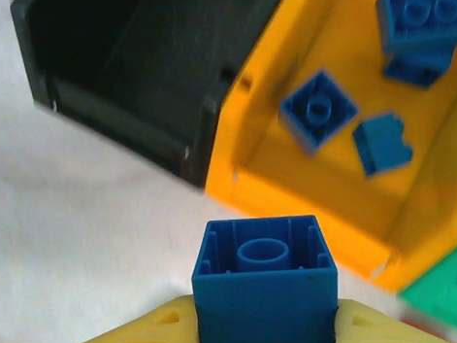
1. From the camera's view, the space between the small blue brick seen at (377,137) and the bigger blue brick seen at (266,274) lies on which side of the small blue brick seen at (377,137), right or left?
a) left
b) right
a) left
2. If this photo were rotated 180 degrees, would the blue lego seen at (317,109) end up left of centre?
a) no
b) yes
b) yes
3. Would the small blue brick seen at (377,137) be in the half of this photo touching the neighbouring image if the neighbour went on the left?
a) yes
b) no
b) no
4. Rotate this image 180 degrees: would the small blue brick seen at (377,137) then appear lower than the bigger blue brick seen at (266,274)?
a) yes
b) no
a) yes
